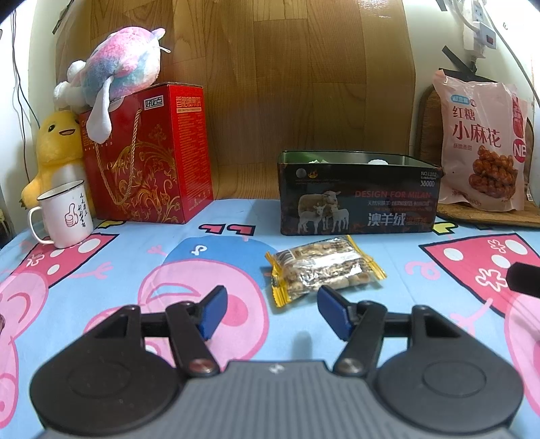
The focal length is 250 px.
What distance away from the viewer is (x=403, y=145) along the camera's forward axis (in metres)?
0.400

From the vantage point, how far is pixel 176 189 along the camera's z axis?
32.2 centimetres

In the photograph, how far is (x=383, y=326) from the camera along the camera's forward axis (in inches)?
3.17

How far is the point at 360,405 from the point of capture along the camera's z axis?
4.3 centimetres

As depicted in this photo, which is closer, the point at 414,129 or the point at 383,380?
the point at 383,380

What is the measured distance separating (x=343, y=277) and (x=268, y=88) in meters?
0.323

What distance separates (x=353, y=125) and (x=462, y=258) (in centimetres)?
27.6

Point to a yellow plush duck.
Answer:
(57, 149)

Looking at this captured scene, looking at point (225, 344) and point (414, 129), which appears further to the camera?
point (414, 129)

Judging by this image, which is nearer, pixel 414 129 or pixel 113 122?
pixel 113 122

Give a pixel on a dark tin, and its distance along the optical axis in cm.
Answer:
(358, 199), 27.1 cm

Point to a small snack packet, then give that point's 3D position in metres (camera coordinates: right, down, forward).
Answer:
(324, 270), at (0.039, 0.032, 0.201)

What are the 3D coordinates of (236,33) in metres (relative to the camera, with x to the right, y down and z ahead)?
(-0.067, -0.330, 0.318)

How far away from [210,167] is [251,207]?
107 millimetres

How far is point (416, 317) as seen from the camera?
7.9cm

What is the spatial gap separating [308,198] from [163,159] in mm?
200

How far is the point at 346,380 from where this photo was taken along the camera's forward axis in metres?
0.052

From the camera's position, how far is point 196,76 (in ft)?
1.188

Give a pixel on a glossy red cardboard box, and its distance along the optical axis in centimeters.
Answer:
[149,155], 30.6 centimeters

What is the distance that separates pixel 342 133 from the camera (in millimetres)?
395

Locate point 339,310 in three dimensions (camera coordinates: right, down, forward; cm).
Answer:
(2.9, 3.6, 11.0)

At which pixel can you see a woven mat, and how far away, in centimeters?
(486,216), 28.6 centimeters

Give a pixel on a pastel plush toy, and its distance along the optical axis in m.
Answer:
[118,64], 0.238 m
